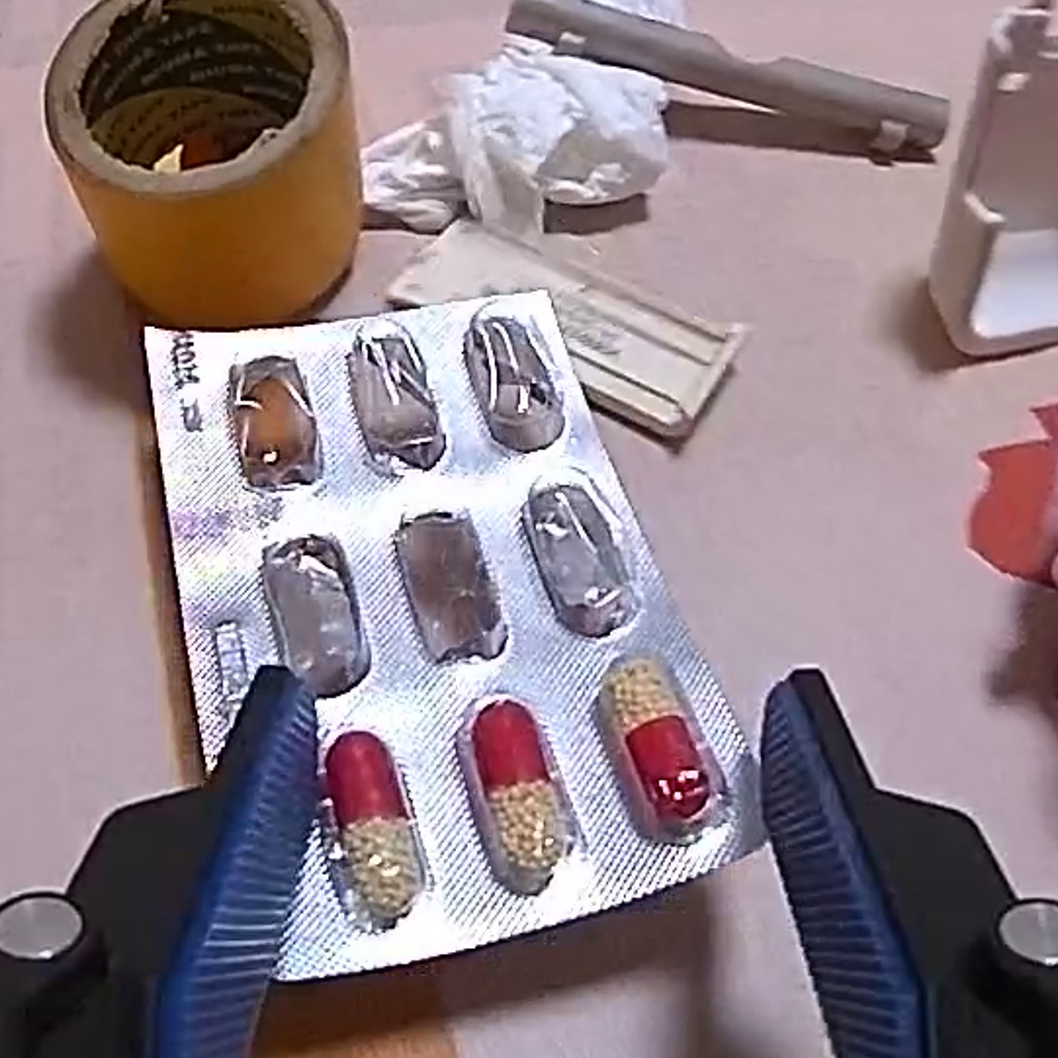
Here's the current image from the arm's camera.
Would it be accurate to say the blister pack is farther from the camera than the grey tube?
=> no
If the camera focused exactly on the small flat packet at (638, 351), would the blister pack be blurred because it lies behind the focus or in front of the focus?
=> in front of the focus
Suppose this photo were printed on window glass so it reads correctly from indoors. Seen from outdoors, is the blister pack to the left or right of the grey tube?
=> right
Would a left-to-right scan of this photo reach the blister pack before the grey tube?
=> yes
